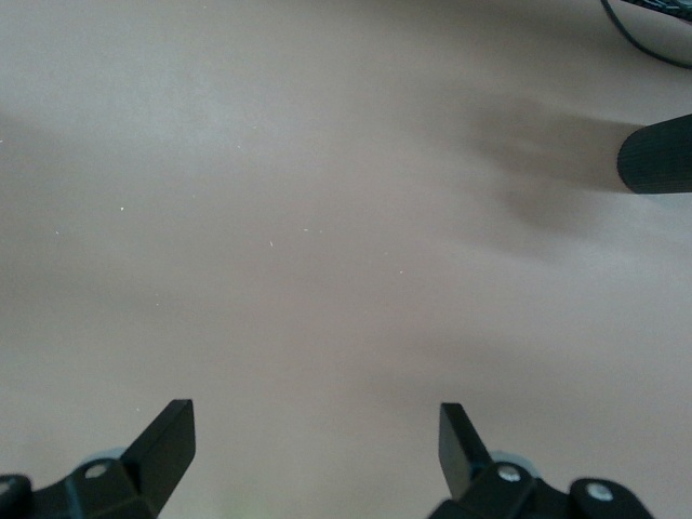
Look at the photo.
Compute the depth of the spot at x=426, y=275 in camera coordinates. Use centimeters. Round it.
62 cm
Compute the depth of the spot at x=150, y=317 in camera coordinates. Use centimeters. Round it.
62 cm
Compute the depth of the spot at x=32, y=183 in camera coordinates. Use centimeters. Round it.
60 cm
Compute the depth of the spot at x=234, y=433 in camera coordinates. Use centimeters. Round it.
65 cm
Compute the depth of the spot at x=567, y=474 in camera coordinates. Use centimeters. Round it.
66 cm
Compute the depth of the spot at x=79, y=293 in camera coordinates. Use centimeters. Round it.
62 cm
